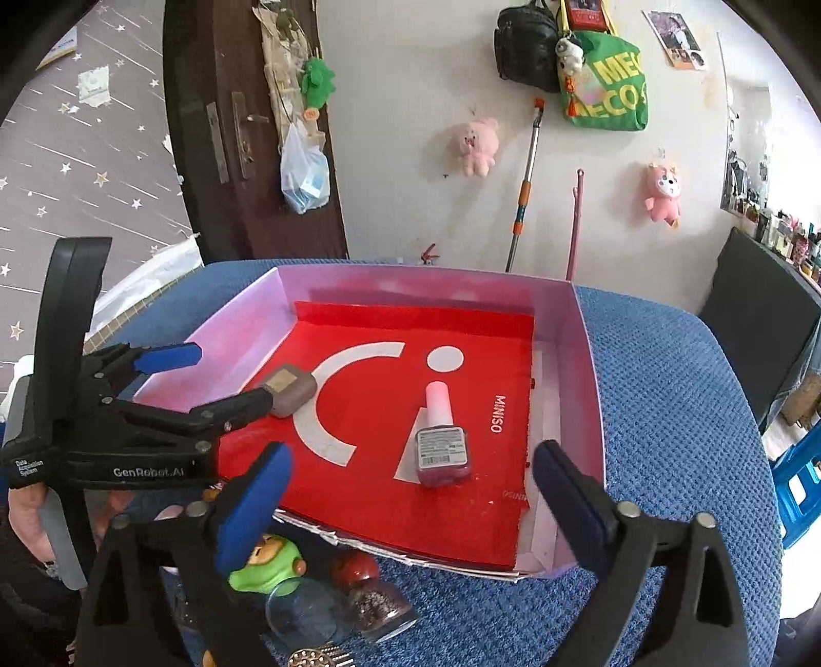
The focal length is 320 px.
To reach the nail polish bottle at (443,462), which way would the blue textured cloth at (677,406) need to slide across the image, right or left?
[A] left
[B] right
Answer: A
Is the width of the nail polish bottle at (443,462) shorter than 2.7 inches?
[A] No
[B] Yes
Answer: B
